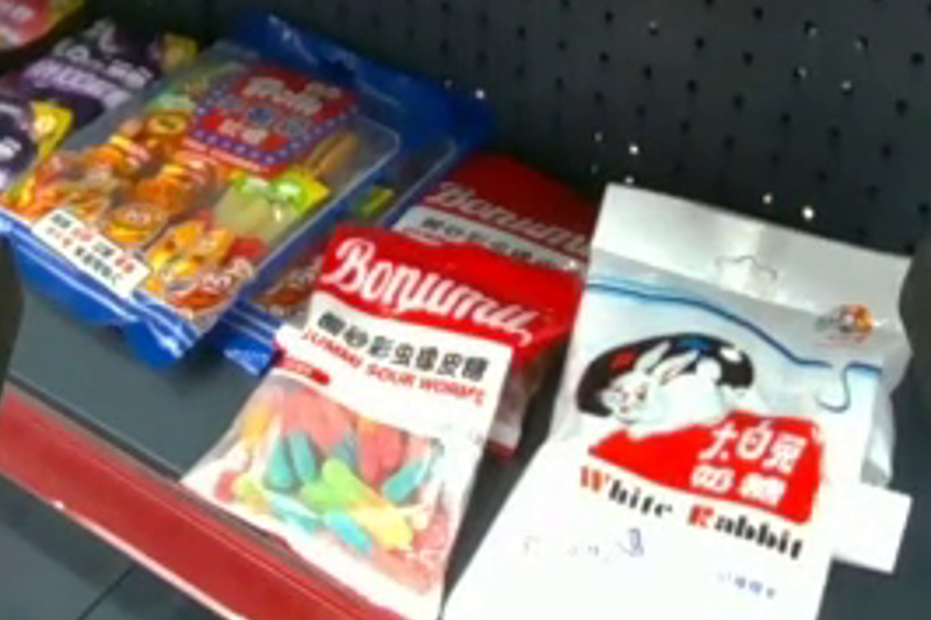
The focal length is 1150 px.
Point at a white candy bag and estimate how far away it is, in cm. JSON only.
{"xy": [694, 499], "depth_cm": 45.9}
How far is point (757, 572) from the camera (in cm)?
44.1
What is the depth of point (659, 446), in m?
0.471
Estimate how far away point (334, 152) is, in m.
0.626
